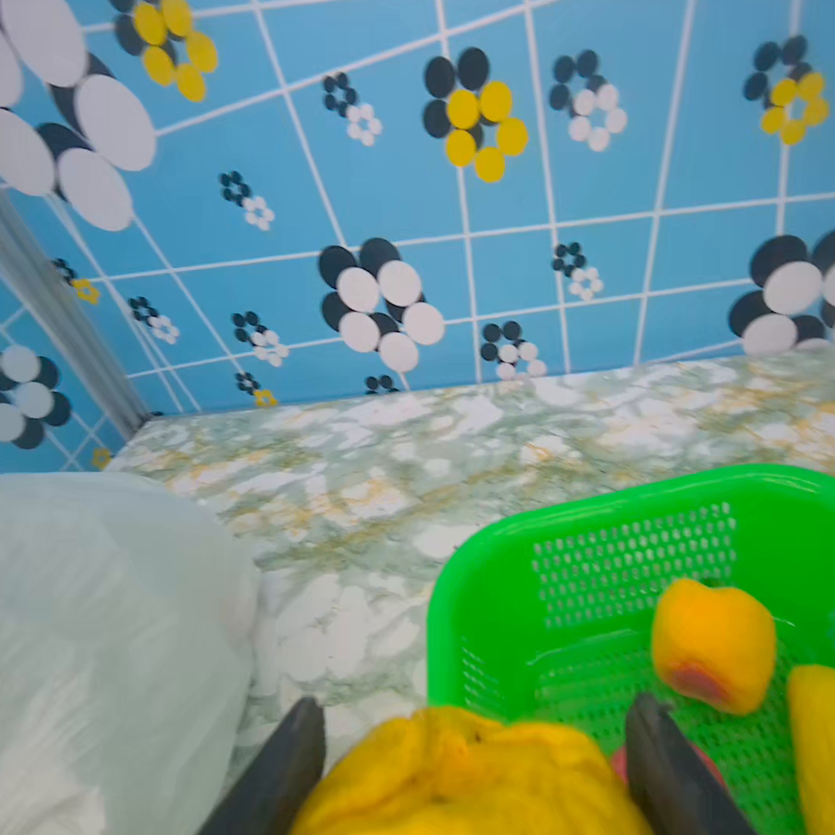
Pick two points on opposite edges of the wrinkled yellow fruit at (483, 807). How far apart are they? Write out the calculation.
Actual span ~ 4.8 cm
Edge pixels: (304, 807), (635, 807)
Span in the image = 635 - 304 = 331 px
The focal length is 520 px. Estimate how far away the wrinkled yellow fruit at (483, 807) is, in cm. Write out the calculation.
Distance from the camera = focal length * actual span / span in the image = 520 * 4.8 / 331 = 7.5 cm
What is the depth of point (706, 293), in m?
0.581
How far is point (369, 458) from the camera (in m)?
0.594
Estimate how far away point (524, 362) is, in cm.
67.2
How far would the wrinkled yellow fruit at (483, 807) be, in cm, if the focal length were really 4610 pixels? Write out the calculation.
Distance from the camera = focal length * actual span / span in the image = 4610 * 4.8 / 331 = 66.9 cm
